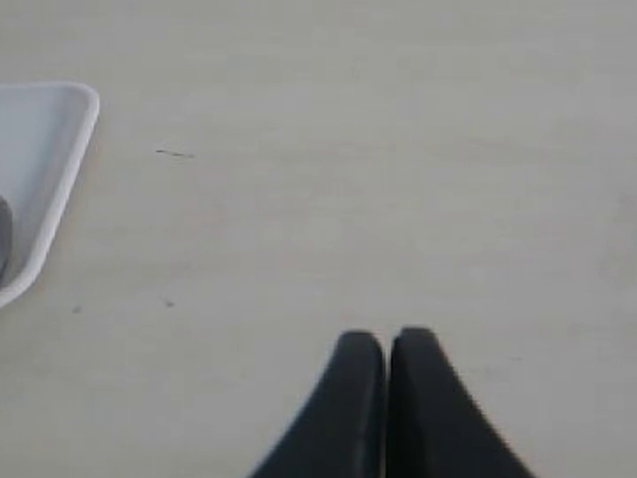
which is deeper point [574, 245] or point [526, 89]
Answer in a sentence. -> Between point [574, 245] and point [526, 89], the object deeper in the scene is point [526, 89].
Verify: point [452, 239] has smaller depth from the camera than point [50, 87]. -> yes
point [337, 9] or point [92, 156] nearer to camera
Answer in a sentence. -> In the comparison between point [337, 9] and point [92, 156], the closer to the camera is point [92, 156].
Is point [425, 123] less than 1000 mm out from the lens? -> yes
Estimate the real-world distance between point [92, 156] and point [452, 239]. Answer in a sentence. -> Taking depth into account, point [92, 156] and point [452, 239] are 207 mm apart.
